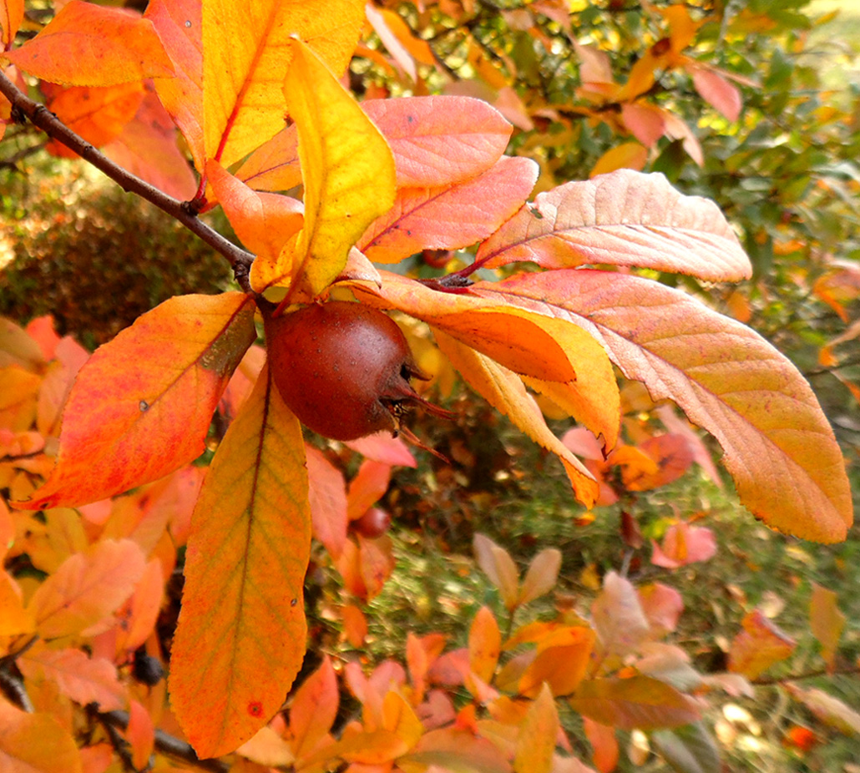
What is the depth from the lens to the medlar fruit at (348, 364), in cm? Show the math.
Opposite edges: (265, 321), (454, 416)
Physical size across the view ≈ 2.7 cm
Size in pixels = √((454 - 265)² + (416 - 321)²) = 212 px
Focal length ≈ 820 px
Depth = focal length · physical size / size in pixels = 820 · 2.7 / 212 = 10.4 cm
